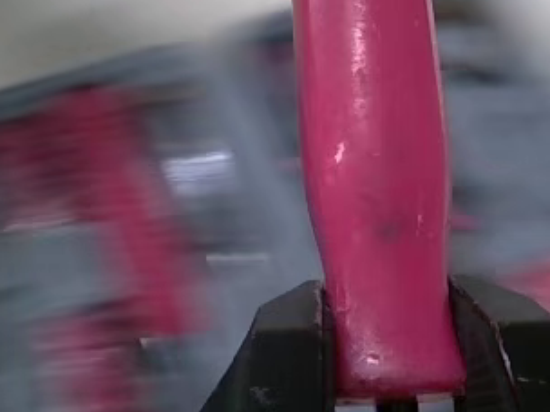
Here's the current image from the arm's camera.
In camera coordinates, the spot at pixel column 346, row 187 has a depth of 3.8 inches.
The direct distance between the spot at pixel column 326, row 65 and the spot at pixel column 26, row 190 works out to 7.0 inches.
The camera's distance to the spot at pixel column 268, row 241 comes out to 9.8 inches.
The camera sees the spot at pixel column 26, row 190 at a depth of 10.0 inches.
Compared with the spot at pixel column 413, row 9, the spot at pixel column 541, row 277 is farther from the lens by 5.3 inches.
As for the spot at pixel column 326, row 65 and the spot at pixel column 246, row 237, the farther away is the spot at pixel column 246, row 237.
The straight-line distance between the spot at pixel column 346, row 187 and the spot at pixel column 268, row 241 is 6.0 inches.
